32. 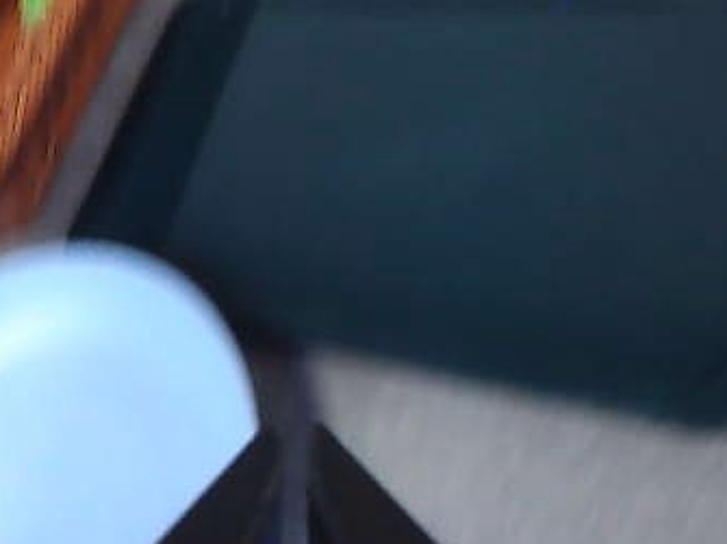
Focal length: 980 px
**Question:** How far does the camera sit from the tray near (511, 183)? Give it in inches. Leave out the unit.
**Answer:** 13.2

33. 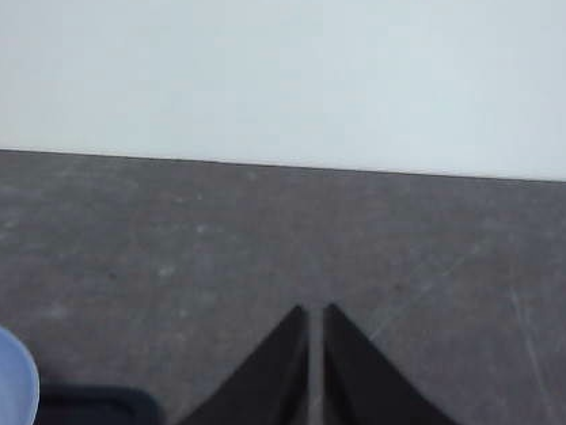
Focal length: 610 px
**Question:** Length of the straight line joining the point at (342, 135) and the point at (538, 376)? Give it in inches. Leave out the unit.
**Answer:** 16.0

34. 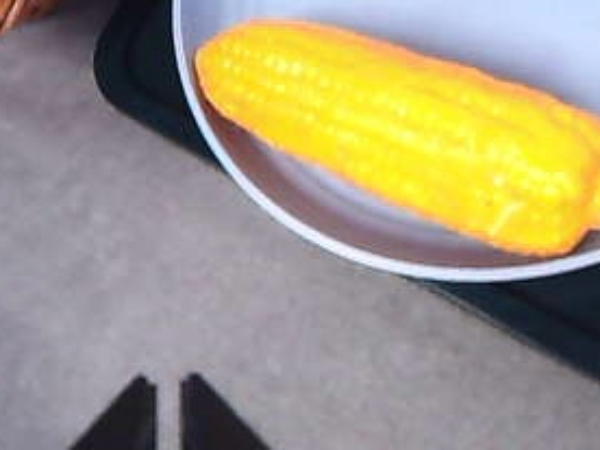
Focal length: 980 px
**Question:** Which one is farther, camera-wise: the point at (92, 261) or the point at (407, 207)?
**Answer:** point at (92, 261)

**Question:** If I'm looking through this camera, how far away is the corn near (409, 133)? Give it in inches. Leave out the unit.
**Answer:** 11.2

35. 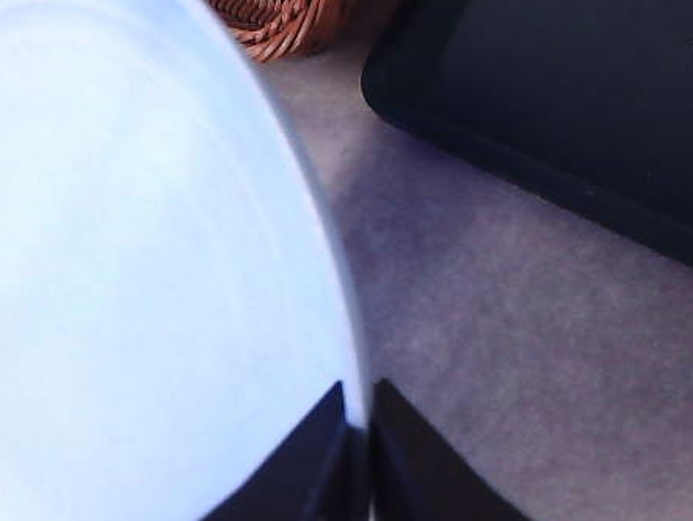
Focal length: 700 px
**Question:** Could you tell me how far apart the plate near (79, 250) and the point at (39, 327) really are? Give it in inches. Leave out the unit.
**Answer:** 1.0

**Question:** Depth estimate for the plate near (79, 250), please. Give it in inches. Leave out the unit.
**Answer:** 6.4

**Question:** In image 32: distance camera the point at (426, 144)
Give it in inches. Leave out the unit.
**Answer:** 13.9

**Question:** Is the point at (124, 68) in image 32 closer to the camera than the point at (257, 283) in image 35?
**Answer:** no

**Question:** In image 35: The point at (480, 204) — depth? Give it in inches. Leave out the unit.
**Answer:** 12.1

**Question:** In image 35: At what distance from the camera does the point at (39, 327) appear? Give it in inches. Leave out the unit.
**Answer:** 6.9

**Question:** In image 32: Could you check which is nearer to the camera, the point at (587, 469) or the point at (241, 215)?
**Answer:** point at (587, 469)

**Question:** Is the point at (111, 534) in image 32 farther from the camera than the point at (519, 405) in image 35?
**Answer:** yes

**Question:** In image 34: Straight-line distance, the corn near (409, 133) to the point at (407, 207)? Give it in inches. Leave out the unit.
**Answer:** 1.0

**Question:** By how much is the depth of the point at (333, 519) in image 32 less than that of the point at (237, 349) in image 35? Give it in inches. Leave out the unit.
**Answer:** 1.8

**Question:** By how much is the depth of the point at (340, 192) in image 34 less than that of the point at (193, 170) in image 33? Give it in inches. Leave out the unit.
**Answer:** 16.2

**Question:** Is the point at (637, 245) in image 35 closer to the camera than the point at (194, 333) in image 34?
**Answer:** yes

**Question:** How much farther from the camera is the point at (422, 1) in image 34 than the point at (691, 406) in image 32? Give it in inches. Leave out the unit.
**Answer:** 2.1

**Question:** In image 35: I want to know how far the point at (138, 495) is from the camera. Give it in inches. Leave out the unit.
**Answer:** 6.5

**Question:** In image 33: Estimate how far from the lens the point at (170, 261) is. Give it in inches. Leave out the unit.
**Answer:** 20.6

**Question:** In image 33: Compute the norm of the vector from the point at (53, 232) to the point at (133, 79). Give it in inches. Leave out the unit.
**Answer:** 9.5

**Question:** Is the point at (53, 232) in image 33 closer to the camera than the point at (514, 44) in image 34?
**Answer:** no

